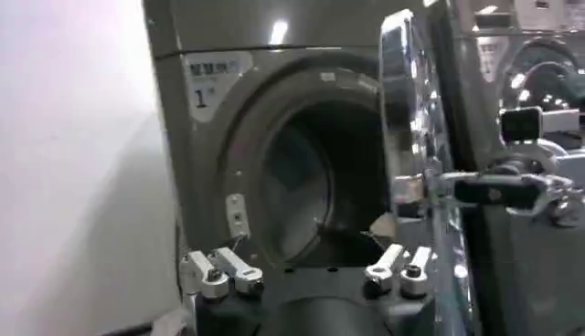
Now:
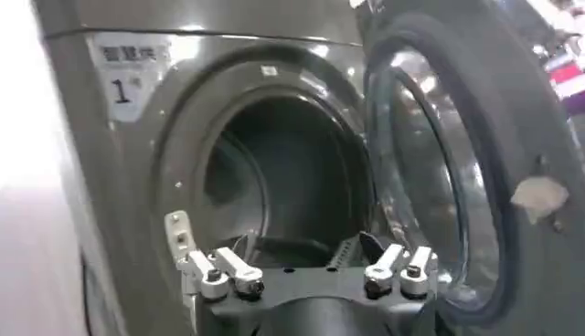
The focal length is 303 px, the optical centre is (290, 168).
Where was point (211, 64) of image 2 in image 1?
[272, 73]
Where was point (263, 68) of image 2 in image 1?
[322, 75]
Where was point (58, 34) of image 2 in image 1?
[163, 56]
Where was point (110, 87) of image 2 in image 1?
[193, 95]
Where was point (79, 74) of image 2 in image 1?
[173, 85]
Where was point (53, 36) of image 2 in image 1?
[160, 57]
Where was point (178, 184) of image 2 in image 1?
[238, 173]
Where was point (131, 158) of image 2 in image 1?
[204, 150]
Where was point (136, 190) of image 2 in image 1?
[206, 175]
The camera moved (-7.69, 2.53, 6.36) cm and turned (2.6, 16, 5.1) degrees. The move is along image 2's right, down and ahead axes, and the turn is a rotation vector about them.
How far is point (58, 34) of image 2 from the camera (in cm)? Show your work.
In image 1: (163, 56)
Lens distortion: small
Without the rotation = (163, 56) rotated by (-2.6, -16, -5.1) degrees = (39, 70)
Parallax in y = 70 − 34 = 36 px
Pixels from centre = 70 − 168 = -98 px
Depth = (focal length × move down − pixels from centre × move ahead) / parallax = (303 × 2.53 − (-98) × 6.36) / 36 = (766.59 − (-623.28)) / 36 = 1389.87 / 36 = 38.6 cm
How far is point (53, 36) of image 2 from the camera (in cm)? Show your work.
In image 1: (160, 57)
Lens distortion: small
Without the rotation = (160, 57) rotated by (-2.6, -16, -5.1) degrees = (35, 71)
Parallax in y = 71 − 36 = 35 px
Pixels from centre = 71 − 168 = -97 px
Depth = (focal length × move down − pixels from centre × move ahead) / parallax = (303 × 2.53 − (-97) × 6.36) / 35 = (766.59 − (-616.92)) / 35 = 1383.51 / 35 = 39.5 cm
